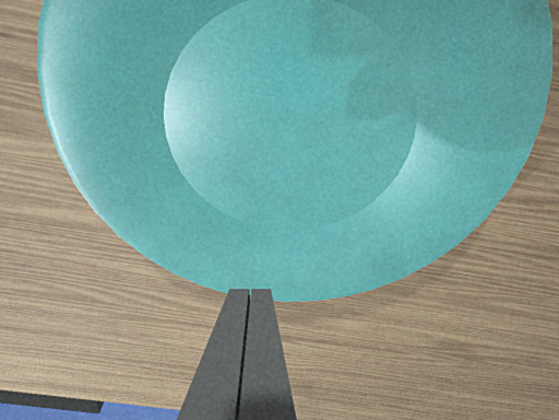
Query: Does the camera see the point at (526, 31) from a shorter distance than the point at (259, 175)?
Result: Yes.
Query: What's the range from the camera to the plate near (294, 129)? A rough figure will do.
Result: 0.16 meters.
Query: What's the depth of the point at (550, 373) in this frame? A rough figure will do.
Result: 0.29 meters.
